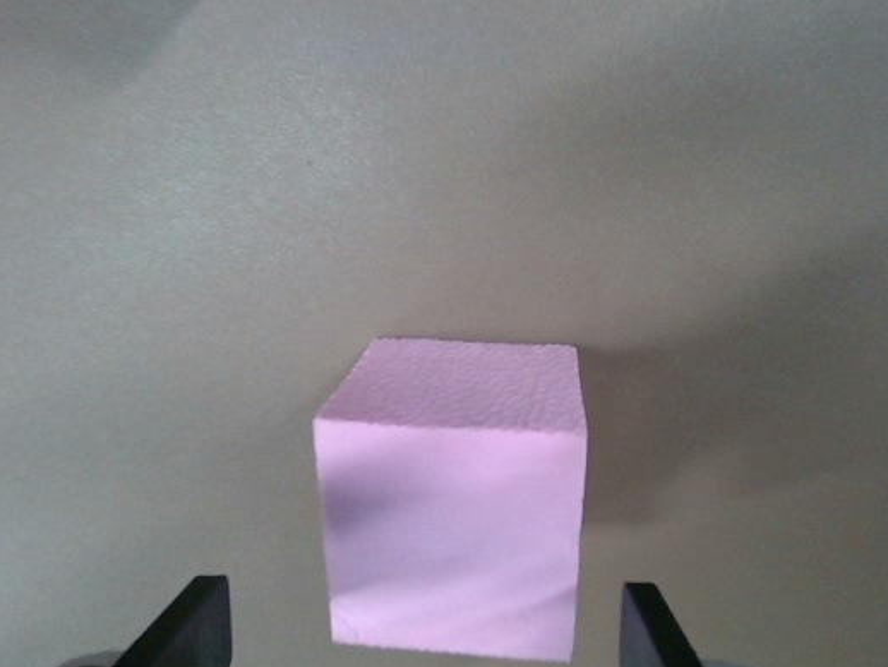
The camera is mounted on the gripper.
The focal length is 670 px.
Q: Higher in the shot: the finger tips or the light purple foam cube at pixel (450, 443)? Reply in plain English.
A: In the shot, the light purple foam cube at pixel (450, 443) appears higher than the finger tips.
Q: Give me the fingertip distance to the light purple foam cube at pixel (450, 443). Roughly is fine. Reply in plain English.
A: About 2 inches from the light purple foam cube at pixel (450, 443).
